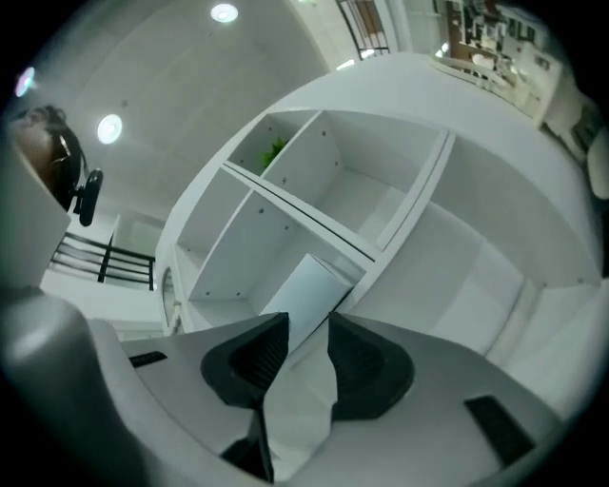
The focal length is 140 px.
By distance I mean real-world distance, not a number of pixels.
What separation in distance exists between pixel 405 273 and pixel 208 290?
584 mm

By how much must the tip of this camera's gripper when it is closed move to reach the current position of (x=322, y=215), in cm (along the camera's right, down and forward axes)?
(3.4, -9.7, 11.8)

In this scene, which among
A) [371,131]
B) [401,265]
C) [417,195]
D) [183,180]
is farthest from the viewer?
[183,180]

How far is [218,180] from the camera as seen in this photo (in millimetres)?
498

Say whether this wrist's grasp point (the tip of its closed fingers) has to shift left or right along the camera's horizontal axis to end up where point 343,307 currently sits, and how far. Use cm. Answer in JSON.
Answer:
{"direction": "right", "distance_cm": 5.5}

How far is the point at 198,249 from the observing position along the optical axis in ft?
1.901

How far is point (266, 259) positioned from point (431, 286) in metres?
0.519

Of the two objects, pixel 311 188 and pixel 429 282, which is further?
pixel 311 188

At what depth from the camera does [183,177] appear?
2.583m

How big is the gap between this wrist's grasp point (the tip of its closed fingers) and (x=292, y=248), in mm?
400

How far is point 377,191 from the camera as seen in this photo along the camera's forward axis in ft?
1.417

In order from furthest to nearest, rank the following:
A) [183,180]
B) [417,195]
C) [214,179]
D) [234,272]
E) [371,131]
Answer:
[183,180] > [214,179] > [234,272] > [371,131] > [417,195]

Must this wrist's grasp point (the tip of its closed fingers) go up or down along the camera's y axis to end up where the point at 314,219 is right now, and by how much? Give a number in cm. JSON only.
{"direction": "up", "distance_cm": 9.2}

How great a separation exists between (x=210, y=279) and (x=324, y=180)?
48.4 centimetres

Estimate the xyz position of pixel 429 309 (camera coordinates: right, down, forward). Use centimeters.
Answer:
(33.1, 17.8, 29.2)

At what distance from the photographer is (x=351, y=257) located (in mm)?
188

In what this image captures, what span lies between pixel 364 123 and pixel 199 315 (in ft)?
2.198

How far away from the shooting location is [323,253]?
1.479 ft

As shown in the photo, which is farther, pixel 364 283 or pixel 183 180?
pixel 183 180

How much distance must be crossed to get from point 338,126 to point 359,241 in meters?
0.350

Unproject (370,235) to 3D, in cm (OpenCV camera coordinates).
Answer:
(19.6, -2.3, 40.9)

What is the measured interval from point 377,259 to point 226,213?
0.631 metres

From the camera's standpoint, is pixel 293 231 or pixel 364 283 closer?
pixel 364 283

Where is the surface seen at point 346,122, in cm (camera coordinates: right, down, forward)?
(10.7, -31.0, 29.7)

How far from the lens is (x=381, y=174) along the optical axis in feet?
1.319

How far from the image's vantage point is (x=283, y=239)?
0.499m

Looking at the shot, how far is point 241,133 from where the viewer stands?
117.5 centimetres
